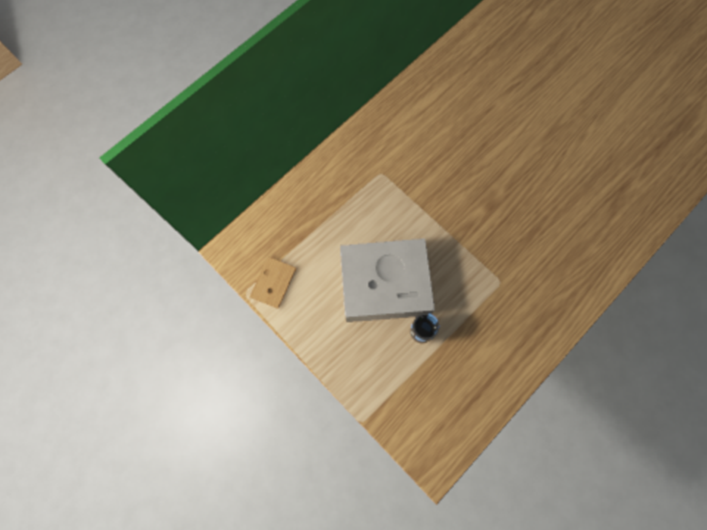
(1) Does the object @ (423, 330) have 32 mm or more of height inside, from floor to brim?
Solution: yes
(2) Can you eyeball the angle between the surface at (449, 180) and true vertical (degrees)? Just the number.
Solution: 90
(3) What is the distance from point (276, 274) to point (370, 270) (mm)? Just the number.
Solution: 194
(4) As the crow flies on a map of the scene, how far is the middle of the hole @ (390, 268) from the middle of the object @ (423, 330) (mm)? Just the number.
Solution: 127
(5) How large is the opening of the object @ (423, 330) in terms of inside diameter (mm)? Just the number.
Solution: 41
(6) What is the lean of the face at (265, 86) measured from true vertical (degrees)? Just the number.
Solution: 0
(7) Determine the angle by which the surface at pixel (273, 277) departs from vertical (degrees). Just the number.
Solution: 88
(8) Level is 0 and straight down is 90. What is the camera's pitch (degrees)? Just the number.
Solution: 73
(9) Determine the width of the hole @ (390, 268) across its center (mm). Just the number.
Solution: 54
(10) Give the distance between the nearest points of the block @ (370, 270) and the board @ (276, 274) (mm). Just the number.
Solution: 92
